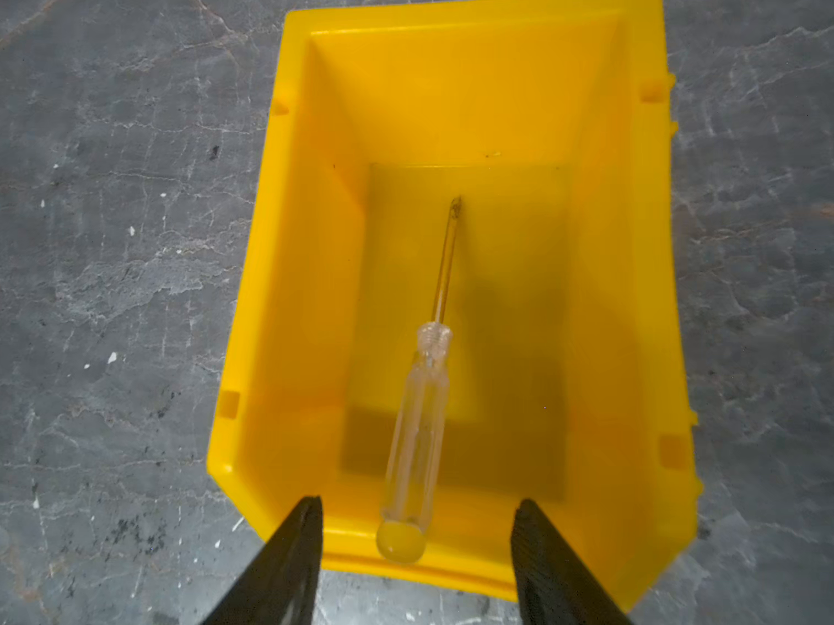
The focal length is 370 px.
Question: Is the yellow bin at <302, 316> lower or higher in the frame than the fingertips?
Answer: The yellow bin at <302, 316> is higher in the frame.

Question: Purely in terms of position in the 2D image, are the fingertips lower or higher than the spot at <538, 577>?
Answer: The fingertips are higher in the 2D image.

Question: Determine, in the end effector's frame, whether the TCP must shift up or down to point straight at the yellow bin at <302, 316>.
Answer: You'd move up.

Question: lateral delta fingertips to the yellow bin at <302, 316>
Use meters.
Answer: It comes to 0.047 meters to the left.

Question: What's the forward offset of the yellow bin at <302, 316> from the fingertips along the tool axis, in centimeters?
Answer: 5.4 centimeters forward.

